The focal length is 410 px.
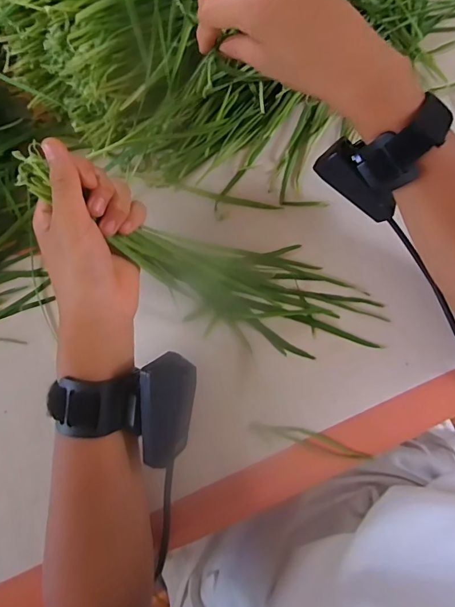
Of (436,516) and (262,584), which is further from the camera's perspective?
(262,584)

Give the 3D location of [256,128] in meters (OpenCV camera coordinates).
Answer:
(0.026, -0.163, 0.358)

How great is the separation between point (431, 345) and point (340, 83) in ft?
0.73

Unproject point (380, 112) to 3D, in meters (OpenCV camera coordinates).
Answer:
(0.096, -0.123, 0.248)

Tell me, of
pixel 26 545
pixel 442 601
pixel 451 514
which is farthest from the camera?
pixel 26 545

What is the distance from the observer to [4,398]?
0.34 metres

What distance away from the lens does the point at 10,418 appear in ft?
1.12

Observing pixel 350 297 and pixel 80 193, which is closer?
pixel 80 193

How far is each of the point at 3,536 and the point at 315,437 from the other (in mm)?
250

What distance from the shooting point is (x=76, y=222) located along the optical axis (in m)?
0.25

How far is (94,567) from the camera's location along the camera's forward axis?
27.2 cm

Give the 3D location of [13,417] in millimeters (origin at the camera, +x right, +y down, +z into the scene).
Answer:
(-176, 90, 343)

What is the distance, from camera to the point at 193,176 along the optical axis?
1.166 feet

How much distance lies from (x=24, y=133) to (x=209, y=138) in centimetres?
16.9

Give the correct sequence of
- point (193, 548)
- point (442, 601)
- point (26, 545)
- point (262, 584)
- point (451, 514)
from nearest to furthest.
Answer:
point (442, 601) < point (451, 514) < point (26, 545) < point (262, 584) < point (193, 548)

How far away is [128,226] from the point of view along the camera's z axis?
0.935ft

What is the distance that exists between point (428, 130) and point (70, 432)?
0.29 meters

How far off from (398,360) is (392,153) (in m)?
0.17

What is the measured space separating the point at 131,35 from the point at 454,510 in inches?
15.82

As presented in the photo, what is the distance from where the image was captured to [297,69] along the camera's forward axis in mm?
254

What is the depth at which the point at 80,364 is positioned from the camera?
268 millimetres

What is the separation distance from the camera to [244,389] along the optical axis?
0.35 meters

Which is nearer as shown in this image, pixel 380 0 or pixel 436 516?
pixel 436 516
